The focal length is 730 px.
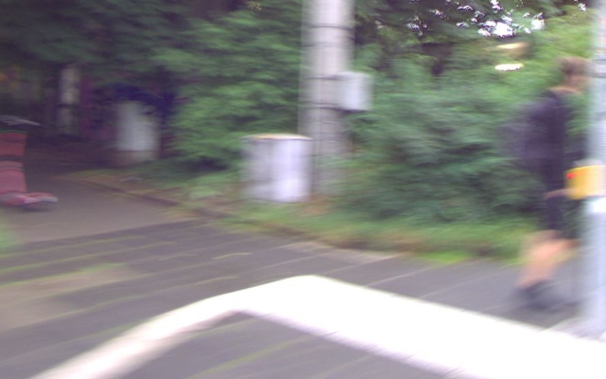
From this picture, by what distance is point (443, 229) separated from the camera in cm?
756

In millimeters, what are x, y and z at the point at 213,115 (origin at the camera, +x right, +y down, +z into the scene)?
(-1503, -1185, 12096)

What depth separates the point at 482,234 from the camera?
25.0 feet

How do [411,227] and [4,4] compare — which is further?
[4,4]

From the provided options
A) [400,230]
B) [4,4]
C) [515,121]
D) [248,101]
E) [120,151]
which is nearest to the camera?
[515,121]

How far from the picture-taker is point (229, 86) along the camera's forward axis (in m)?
11.4

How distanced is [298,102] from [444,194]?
397 cm

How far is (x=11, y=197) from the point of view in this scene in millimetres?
9788

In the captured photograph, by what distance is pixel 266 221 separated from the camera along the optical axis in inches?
339

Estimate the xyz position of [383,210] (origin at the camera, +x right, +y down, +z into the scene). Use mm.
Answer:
(860, 210, 8088)

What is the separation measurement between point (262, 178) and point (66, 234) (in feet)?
8.79

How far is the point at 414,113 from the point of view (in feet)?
26.4

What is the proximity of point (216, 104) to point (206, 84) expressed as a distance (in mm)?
571

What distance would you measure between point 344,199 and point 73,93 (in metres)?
18.2

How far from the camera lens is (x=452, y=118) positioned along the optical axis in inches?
314

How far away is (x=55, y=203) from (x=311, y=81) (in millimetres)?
4059

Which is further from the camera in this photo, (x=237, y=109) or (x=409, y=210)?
(x=237, y=109)

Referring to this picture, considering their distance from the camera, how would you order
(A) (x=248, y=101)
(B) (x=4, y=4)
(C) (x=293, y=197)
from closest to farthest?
(C) (x=293, y=197) → (A) (x=248, y=101) → (B) (x=4, y=4)

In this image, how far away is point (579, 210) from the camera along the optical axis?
558 cm

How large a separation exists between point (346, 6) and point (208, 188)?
10.6ft

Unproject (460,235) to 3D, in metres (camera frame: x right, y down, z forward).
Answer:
(1.58, 0.43, 7.64)

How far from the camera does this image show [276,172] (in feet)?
30.8

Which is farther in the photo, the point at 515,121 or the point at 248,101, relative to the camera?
the point at 248,101
